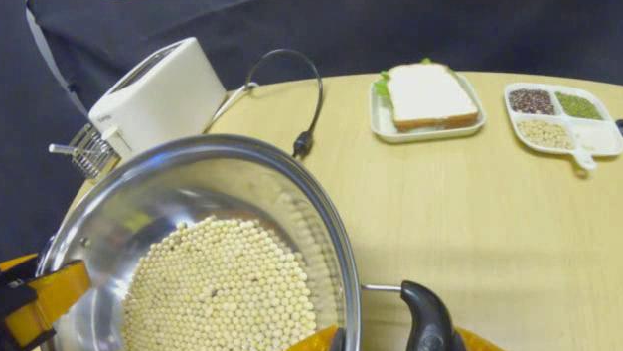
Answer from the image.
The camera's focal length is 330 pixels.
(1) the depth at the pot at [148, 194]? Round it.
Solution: roughly 25 centimetres
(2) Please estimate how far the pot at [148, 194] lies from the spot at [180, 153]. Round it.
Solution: roughly 5 centimetres
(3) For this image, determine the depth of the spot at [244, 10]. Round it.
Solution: roughly 56 centimetres
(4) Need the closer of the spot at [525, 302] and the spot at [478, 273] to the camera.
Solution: the spot at [525, 302]
